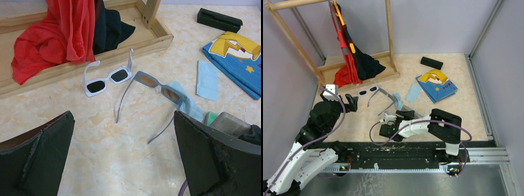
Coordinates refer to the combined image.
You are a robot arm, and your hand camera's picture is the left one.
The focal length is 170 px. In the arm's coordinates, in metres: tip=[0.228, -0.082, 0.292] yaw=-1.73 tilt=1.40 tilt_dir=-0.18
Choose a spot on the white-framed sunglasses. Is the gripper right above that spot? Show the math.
White-framed sunglasses: pixel (106, 80)
Where the gripper would land: (109, 163)
Error right in the image ≈ -0.019 m
Error up in the image ≈ 0.222 m
Image right, in the arm's axes = (cos(yaw), sin(yaw)) = (cos(-1.73), sin(-1.73)) = (-0.159, -0.987)
Image up, in the arm's axes = (-sin(yaw), cos(yaw)) = (0.987, -0.159)
Move = error right × image right + error up × image up = -0.019 × (-0.159, -0.987) + 0.222 × (0.987, -0.159) = (0.222, -0.017) m
Target = tip + move = (0.228, -0.082) + (0.222, -0.017) = (0.450, -0.099) m
Distance to move = √(0.222² + (-0.017)²) = 0.223 m
Lined up (within 0.02 m)? 0.223 ≥ 0.02, so no
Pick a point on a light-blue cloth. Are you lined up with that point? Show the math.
Light-blue cloth: pixel (188, 105)
Where the gripper would land: (109, 163)
Error right in the image ≈ 0.207 m
Error up in the image ≈ 0.147 m
Image right, in the arm's axes = (cos(yaw), sin(yaw)) = (cos(-1.73), sin(-1.73)) = (-0.159, -0.987)
Image up, in the arm's axes = (-sin(yaw), cos(yaw)) = (0.987, -0.159)
Move = error right × image right + error up × image up = 0.207 × (-0.159, -0.987) + 0.147 × (0.987, -0.159) = (0.112, -0.228) m
Target = tip + move = (0.228, -0.082) + (0.112, -0.228) = (0.340, -0.310) m
Distance to move = √(0.112² + (-0.228)²) = 0.254 m
Lined up (within 0.02 m)? 0.254 ≥ 0.02, so no
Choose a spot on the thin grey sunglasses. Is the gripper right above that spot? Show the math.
Thin grey sunglasses: pixel (171, 94)
Where the gripper would land: (109, 163)
Error right in the image ≈ 0.166 m
Error up in the image ≈ 0.185 m
Image right, in the arm's axes = (cos(yaw), sin(yaw)) = (cos(-1.73), sin(-1.73)) = (-0.159, -0.987)
Image up, in the arm's axes = (-sin(yaw), cos(yaw)) = (0.987, -0.159)
Move = error right × image right + error up × image up = 0.166 × (-0.159, -0.987) + 0.185 × (0.987, -0.159) = (0.156, -0.193) m
Target = tip + move = (0.228, -0.082) + (0.156, -0.193) = (0.384, -0.275) m
Distance to move = √(0.156² + (-0.193)²) = 0.248 m
Lined up (within 0.02 m)? 0.248 ≥ 0.02, so no
